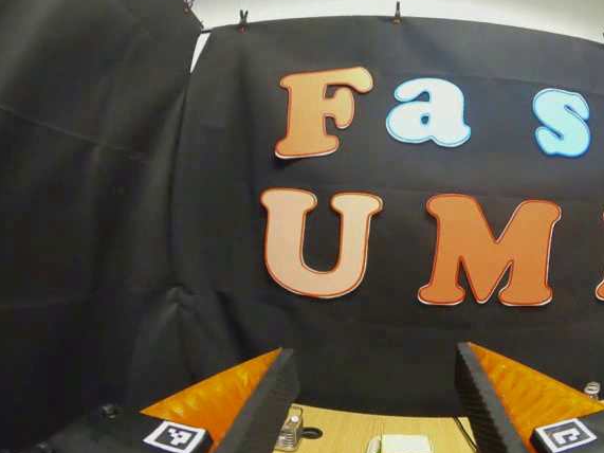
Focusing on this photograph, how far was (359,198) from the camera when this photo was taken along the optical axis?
820 millimetres

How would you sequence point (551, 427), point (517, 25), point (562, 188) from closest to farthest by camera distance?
1. point (551, 427)
2. point (562, 188)
3. point (517, 25)

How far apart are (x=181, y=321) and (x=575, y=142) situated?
1.227 metres

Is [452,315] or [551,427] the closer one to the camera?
[551,427]

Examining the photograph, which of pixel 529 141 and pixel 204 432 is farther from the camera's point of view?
pixel 529 141

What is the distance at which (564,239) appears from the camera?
660 mm

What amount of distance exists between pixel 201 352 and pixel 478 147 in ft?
3.214

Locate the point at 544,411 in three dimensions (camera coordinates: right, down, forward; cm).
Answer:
(6.9, 6.8, 6.9)

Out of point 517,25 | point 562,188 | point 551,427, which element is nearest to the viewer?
point 551,427

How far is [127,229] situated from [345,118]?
2.135ft

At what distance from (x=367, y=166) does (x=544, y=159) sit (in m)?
0.475

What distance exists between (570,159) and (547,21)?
76.2cm

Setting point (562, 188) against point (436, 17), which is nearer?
point (562, 188)

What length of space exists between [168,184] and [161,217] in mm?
111

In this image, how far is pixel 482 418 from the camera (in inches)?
3.25

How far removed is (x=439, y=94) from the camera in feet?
2.631

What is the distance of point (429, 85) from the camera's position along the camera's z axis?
81.4 cm

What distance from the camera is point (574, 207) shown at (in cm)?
65.7

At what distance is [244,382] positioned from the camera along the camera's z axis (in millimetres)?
118

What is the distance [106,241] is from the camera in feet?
2.186

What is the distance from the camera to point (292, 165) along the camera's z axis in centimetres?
89.3

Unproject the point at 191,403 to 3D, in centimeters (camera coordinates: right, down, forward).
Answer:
(-4.1, 6.9, 9.8)

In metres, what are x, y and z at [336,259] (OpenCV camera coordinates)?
(0.084, 0.094, 0.825)
